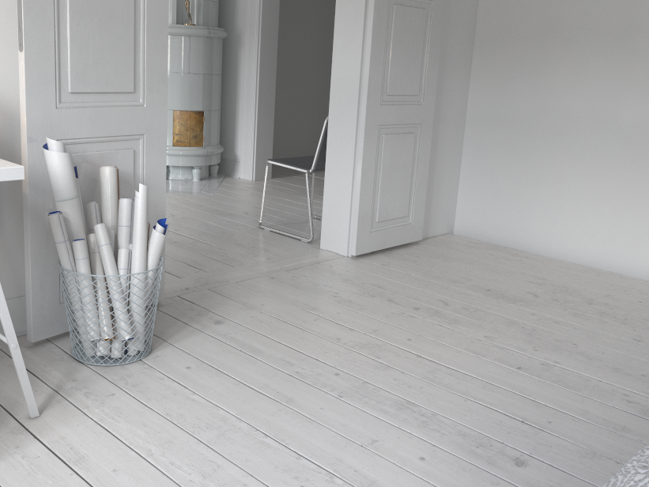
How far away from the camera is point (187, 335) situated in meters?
2.81

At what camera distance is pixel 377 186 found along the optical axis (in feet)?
13.4

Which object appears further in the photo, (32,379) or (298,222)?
(298,222)

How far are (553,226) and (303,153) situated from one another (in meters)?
4.07

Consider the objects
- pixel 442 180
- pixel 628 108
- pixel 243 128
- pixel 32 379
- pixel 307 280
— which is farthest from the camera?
pixel 243 128

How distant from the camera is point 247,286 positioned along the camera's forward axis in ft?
11.4

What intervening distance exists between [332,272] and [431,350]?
41.9 inches

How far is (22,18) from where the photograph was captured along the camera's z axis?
2.29 m

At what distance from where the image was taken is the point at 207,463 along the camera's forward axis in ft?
6.38

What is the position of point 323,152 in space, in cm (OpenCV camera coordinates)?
(-1, -56, 432)

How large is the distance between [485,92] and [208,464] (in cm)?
339

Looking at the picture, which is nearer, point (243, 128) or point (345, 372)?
point (345, 372)

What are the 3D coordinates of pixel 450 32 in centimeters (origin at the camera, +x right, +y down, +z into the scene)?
(79, -132, 439)

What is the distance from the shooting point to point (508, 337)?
3037mm

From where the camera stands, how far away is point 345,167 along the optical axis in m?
4.02

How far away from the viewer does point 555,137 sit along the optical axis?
14.2ft

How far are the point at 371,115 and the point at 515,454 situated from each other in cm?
223

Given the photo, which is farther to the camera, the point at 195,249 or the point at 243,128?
the point at 243,128

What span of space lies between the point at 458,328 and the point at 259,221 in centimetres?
194

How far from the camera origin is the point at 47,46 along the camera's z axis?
2.38 m

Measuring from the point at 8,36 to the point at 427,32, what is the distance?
247cm

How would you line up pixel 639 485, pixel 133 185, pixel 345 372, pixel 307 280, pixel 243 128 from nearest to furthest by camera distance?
pixel 639 485 → pixel 345 372 → pixel 133 185 → pixel 307 280 → pixel 243 128

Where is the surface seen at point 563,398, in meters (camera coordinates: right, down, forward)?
(0.84, 0.54, 2.51)
